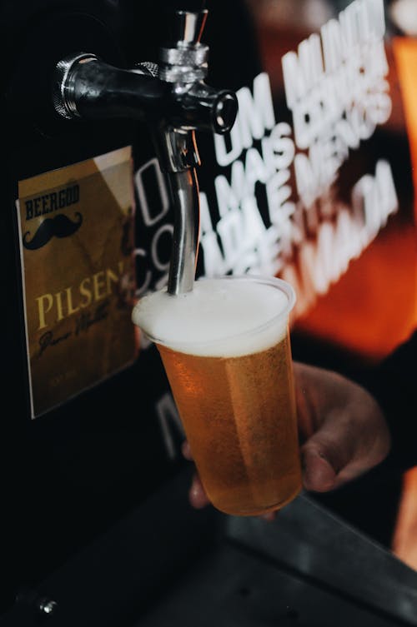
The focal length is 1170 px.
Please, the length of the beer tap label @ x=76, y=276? About 14.8 centimeters
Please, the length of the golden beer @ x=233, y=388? About 14.1 centimeters
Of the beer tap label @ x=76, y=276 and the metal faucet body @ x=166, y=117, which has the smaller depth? The metal faucet body
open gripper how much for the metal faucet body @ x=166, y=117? About 9.3 centimeters
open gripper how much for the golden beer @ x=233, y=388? About 7.0 centimeters
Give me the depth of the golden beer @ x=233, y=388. About 67.5 centimeters
